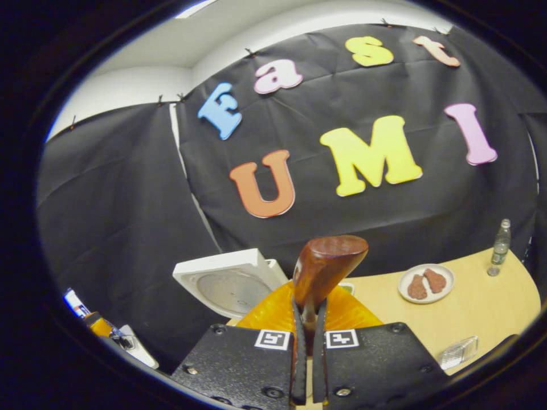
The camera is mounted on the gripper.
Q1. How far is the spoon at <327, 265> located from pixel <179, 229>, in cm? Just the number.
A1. 103.6

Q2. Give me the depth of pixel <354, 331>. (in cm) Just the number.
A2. 5.9

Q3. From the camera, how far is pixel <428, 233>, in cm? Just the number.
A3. 52.8

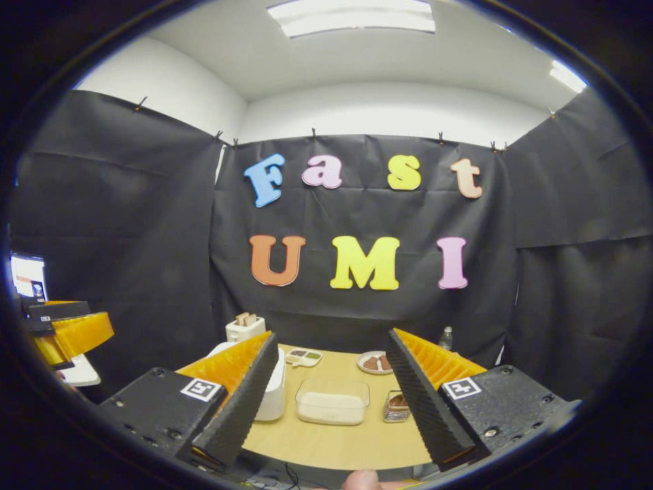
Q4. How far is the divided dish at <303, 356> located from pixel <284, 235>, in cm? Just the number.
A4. 71.4

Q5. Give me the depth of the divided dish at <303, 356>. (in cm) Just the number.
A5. 88.4

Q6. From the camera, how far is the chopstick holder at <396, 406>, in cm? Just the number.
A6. 41.8

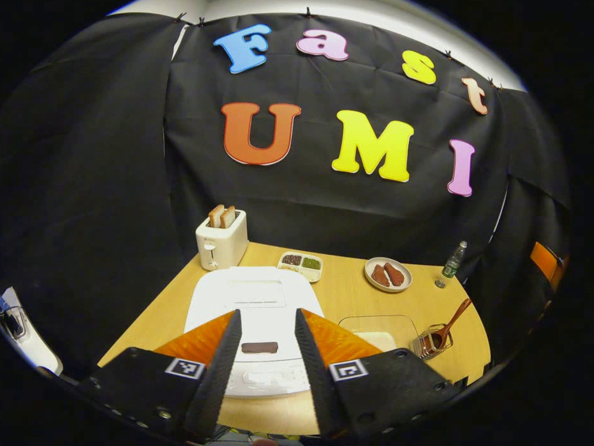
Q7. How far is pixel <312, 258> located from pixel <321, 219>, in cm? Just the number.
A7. 19.2

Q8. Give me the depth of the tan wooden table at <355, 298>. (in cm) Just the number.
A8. 55.9

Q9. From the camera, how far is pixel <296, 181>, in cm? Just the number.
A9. 77.2

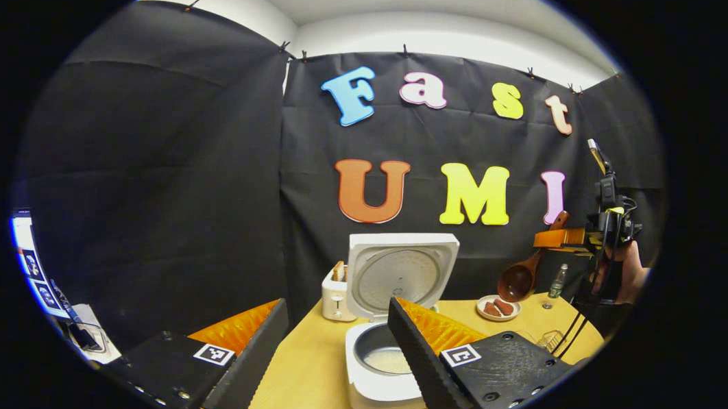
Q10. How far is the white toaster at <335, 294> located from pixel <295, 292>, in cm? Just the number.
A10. 43.6

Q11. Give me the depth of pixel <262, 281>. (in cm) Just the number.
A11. 78.4

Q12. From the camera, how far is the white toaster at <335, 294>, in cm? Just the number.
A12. 60.1

